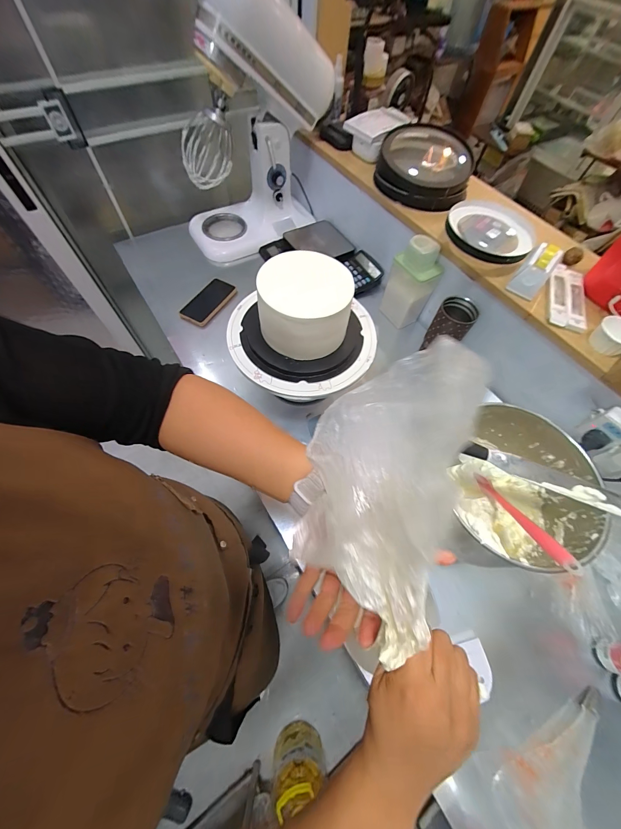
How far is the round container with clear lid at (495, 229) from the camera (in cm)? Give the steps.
Edge pixels: (448, 212), (531, 251)
Real size ≈ 19.6 cm
Apparent size = √((531 - 448)² + (251 - 212)²) = 92 px
Focal length ≈ 300 px
Distance from the camera = focal length × real size / apparent size = 300 × 19.6 / 92 = 63.9 cm
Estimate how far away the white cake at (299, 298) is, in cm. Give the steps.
Edge pixels: (305, 250), (305, 360)
Real size ≈ 19.5 cm
Apparent size = 360 - 250 = 110 px
Distance from the camera = focal length × real size / apparent size = 300 × 19.5 / 110 = 53.2 cm
